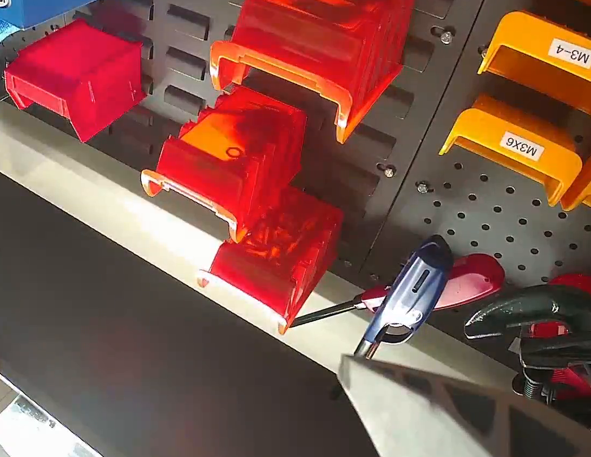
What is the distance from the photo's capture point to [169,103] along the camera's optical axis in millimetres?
635

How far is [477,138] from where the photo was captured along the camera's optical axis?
40.7cm

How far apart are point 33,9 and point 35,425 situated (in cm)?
57.2

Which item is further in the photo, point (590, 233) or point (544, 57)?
point (590, 233)

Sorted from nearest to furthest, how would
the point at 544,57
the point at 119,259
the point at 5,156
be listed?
the point at 544,57 < the point at 119,259 < the point at 5,156

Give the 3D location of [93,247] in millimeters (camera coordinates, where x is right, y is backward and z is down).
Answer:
(-336, -863, 35)

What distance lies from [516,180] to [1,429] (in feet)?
2.290

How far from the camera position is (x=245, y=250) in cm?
53.5

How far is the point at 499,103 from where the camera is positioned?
431 mm

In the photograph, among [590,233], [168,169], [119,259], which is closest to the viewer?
[168,169]

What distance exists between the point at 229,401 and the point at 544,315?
0.462 m

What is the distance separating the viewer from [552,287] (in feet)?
1.332

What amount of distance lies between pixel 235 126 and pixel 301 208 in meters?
0.132

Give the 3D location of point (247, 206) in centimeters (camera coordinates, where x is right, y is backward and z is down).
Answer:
(-3.9, -48.4, -1.9)

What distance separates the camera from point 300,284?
0.544 metres

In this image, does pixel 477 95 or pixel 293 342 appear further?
pixel 293 342

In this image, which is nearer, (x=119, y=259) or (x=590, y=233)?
(x=590, y=233)

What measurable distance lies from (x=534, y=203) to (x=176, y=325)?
51.9 centimetres

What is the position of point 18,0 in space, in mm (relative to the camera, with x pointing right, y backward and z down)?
(-197, -346, -172)

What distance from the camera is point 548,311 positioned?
0.408 meters

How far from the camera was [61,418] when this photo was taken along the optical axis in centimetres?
65.4

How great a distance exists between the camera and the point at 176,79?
60.5 centimetres

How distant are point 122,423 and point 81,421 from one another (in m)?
0.056
